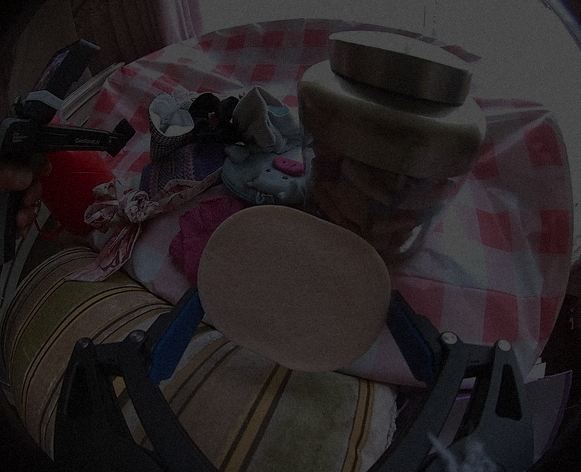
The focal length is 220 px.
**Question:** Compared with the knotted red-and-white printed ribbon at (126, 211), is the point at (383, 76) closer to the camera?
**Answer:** yes

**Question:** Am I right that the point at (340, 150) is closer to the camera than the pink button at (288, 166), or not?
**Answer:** yes

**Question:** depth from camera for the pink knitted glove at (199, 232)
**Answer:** Maybe 20.1 cm.

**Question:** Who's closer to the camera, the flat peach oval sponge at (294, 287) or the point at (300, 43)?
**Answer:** Looks like the flat peach oval sponge at (294, 287).

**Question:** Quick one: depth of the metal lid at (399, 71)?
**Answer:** Maybe 7.9 cm.

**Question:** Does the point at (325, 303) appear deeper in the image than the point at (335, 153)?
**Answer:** no

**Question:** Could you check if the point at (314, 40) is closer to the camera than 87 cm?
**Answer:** yes

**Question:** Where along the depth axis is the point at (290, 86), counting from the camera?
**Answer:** Approximately 42.3 cm.

